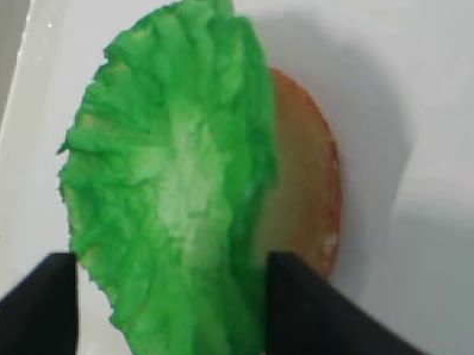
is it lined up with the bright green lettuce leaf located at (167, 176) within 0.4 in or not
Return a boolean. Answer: False
